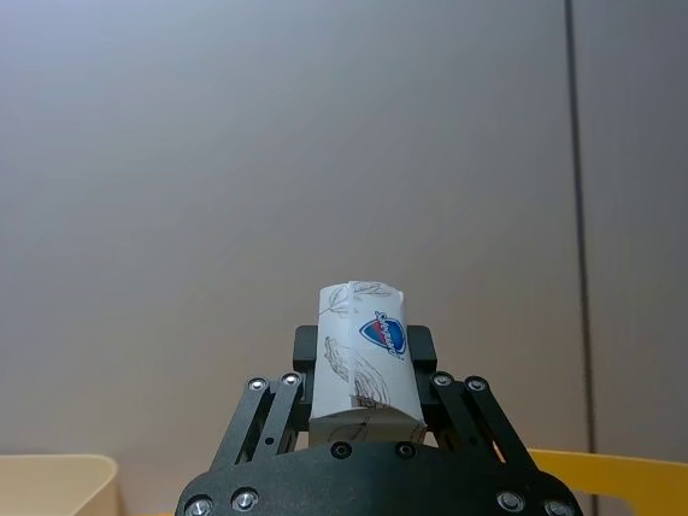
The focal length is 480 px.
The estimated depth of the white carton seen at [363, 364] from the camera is 150 mm.
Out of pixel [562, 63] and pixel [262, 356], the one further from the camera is pixel [262, 356].
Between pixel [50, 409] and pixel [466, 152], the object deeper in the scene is pixel [50, 409].
